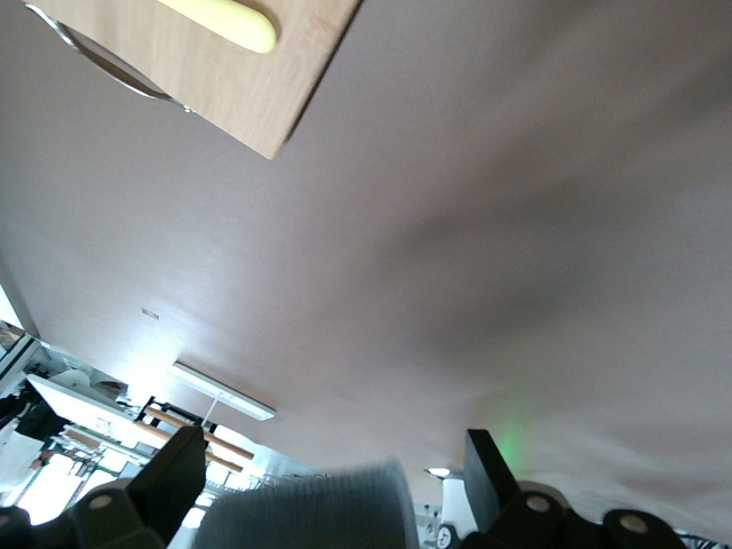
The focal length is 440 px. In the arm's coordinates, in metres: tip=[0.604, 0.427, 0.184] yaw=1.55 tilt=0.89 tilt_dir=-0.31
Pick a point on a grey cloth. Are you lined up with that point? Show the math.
Grey cloth: pixel (359, 509)
Where the gripper would land, going straight down: (448, 138)
Offset right in the image: about 0.014 m, after correcting for the viewing angle (in raw pixels, the point is left of the landing spot)
Offset up in the image: about -0.015 m
Image right, in the arm's axes = (cos(yaw), sin(yaw)) = (cos(1.55), sin(1.55)) = (0.021, 1.000)
Image up, in the arm's axes = (-sin(yaw), cos(yaw)) = (-1.000, 0.021)
Move = offset right * image right + offset up * image up = 0.014 * (0.021, 1.000) + (-0.015) * (-1.000, 0.021) = (0.015, 0.014) m
New position = tip + move = (0.604, 0.427) + (0.015, 0.014) = (0.619, 0.441) m
Distance to move = sqrt(0.015^2 + 0.014^2) = 0.021 m
Lined up (within 0.02 m)? 0.021 >= 0.02, so no
